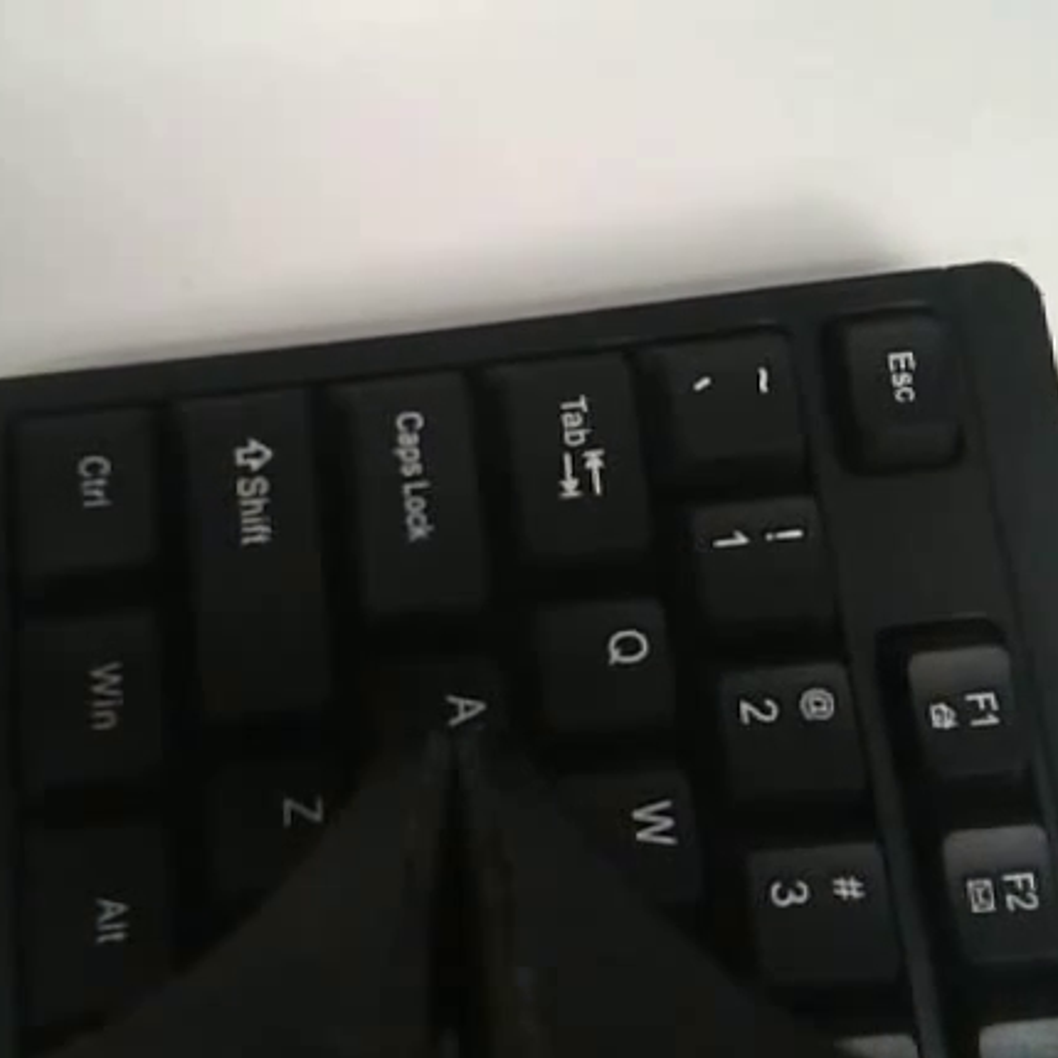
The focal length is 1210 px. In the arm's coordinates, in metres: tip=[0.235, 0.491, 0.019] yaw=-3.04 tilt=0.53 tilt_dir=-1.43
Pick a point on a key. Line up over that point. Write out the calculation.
Key: pixel (464, 704)
Going straight down, the gripper lands at: (448, 860)
Gap right in the picture ≈ 0.001 m
Gap up in the picture ≈ 0.018 m
Picture right, in the arm's axes = (cos(yaw), sin(yaw)) = (cos(-3.04), sin(-3.04)) = (-0.995, -0.101)
Picture up, in the arm's axes = (-sin(yaw), cos(yaw)) = (0.101, -0.995)
Move = gap right × picture right + gap up × picture up = 0.001 × (-0.995, -0.101) + 0.018 × (0.101, -0.995) = (0.001, -0.018) m
New position = tip + move = (0.235, 0.491) + (0.001, -0.018) = (0.236, 0.473) m
Distance to move = √(0.001² + (-0.018)²) = 0.018 m
Lined up already (within 0.02 m)? 0.018 < 0.02, so yes
